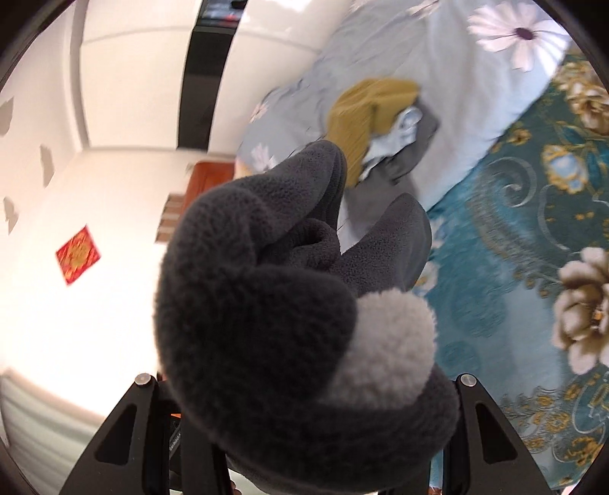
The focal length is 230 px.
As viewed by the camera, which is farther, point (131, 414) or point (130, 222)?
point (130, 222)

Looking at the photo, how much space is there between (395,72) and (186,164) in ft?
5.668

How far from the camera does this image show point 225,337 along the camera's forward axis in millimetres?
54

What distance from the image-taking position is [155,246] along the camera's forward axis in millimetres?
1309

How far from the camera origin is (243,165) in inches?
40.60

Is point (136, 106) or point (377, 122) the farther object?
point (136, 106)

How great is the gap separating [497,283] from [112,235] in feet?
6.196

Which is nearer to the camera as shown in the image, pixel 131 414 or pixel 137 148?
pixel 131 414

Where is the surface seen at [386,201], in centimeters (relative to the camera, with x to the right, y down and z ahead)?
(16.8, -12.0, 44.0)

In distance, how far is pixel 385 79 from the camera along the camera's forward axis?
417 millimetres

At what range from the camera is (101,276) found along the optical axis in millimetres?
1118

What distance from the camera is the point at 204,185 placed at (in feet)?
4.789

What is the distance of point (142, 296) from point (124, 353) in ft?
1.252

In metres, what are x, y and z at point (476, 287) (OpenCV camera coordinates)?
(0.245, 0.037, 0.263)

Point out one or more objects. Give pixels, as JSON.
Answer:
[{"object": "teal floral cover", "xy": [533, 228]}]

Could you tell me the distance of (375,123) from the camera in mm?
387

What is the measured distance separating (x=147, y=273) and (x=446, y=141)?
5.075ft

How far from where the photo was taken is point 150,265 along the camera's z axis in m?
1.256
